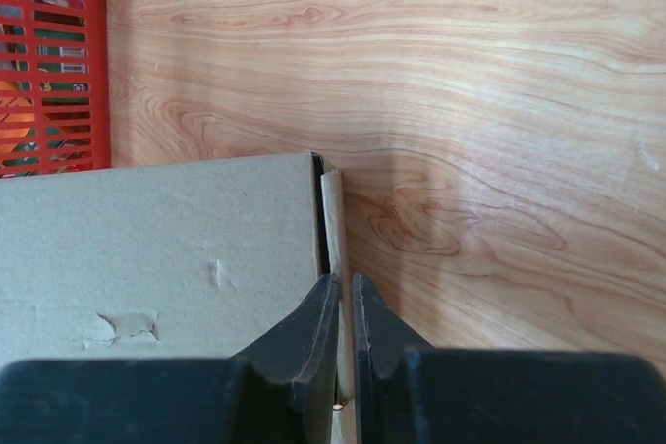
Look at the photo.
How far is the box at pixel [138, 262] laterally from where the fingertips are (centimetres)? Reply in plain English.
Close to 6.9 cm to the left.

L/R offset to the red basket at pixel [20, 105] from the tips (centimetres)? Reply in plain English.
30.0 cm to the left to line up with the red basket at pixel [20, 105].

How much distance separates the camera from the box at pixel [138, 262] (centimetres)? Reply in plain English.
It's roughly 15.4 cm from the lens.

What advance is still needed to bring the fingertips level with the red basket at pixel [20, 105] (centimetres)? Reply in plain English.
26.1 cm ahead.

